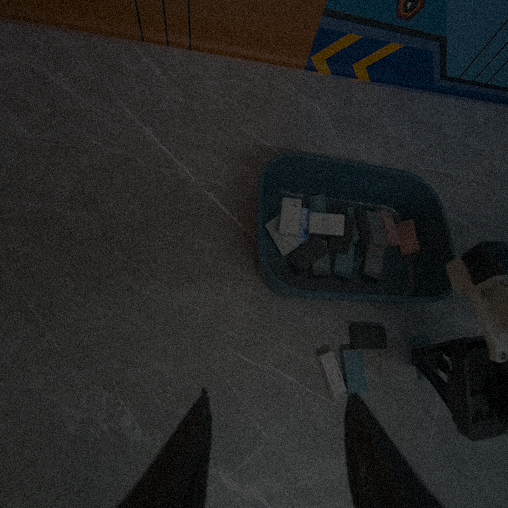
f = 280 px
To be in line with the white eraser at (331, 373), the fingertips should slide 5.7 centimeters to the right.
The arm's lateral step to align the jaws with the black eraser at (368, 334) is 10.6 centimeters to the right.
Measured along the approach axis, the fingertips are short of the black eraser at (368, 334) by 20.1 centimeters.
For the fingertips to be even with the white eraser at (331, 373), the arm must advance 16.1 centimeters.
